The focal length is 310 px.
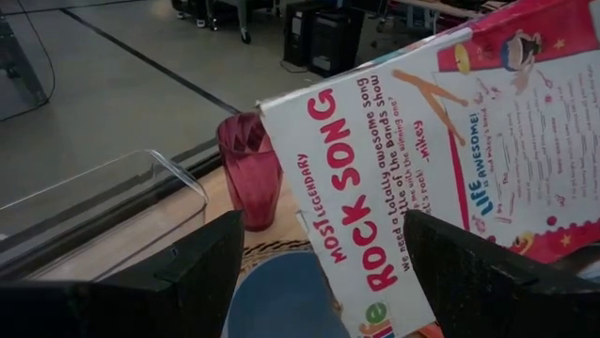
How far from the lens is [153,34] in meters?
3.605

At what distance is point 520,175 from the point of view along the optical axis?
0.764ft

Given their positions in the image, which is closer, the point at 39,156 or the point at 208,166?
the point at 208,166

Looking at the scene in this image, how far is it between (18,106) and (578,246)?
3104mm

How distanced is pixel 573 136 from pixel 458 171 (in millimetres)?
102

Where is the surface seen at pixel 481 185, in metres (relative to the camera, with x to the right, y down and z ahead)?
(0.138, 0.012, 0.228)

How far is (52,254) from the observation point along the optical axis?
382mm

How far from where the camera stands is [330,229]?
0.207 meters

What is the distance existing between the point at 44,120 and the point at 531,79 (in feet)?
9.147

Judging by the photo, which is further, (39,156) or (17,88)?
(17,88)

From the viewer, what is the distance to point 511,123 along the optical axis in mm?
227

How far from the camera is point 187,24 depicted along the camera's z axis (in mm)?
3967

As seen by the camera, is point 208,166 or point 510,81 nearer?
point 510,81

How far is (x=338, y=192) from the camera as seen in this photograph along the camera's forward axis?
206 mm

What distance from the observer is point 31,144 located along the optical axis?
195.6 centimetres

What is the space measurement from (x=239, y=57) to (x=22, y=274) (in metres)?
3.217

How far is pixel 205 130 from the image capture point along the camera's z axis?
2.232 meters

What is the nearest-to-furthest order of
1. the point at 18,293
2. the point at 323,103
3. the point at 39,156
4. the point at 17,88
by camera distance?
the point at 18,293
the point at 323,103
the point at 39,156
the point at 17,88

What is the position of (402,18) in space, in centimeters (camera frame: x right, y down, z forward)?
(125.6, -183.5, 370.1)

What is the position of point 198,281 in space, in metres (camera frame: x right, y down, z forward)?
(-0.023, 0.026, 0.069)

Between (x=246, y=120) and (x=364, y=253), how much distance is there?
0.251 meters

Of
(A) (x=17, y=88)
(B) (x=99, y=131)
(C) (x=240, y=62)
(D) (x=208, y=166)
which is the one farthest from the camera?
(C) (x=240, y=62)

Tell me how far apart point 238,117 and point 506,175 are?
11.66 inches
